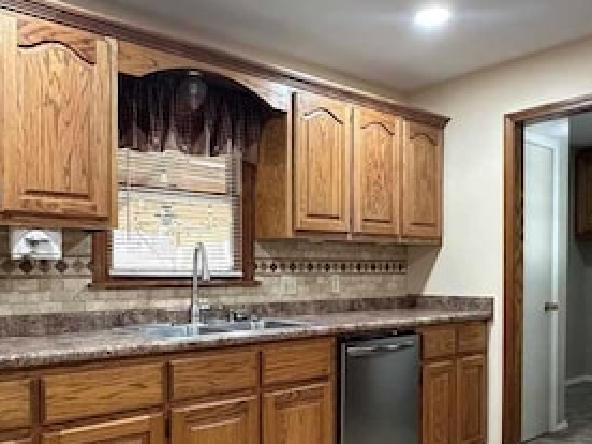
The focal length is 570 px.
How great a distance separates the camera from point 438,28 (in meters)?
3.27

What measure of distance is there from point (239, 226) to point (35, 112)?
4.52 ft

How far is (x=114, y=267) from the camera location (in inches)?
106

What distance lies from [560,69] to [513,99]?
302 mm

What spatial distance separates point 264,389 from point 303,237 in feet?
3.30

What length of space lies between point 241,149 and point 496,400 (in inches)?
88.8

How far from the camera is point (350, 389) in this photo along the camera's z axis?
9.08 ft

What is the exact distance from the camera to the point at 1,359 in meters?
1.69

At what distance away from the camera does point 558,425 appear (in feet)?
14.2

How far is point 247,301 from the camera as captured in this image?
3.23 meters

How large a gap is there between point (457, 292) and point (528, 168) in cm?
97

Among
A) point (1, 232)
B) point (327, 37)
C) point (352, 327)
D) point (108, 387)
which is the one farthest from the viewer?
point (327, 37)

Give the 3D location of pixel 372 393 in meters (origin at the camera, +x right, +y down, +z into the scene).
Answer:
(0.38, 0.89, 2.87)

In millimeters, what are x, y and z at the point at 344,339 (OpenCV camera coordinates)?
(225, 595, 2771)

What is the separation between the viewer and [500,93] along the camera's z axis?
381 centimetres

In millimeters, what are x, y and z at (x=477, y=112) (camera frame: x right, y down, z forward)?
(1162, -677, 3930)

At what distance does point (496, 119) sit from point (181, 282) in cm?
227

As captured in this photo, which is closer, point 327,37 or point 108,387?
point 108,387

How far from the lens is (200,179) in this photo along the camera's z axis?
123 inches

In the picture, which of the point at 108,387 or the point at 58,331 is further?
the point at 58,331

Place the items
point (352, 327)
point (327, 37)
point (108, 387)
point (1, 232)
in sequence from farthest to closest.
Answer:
point (327, 37) → point (352, 327) → point (1, 232) → point (108, 387)

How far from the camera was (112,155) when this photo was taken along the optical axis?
92.0 inches

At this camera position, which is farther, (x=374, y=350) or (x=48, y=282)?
(x=374, y=350)
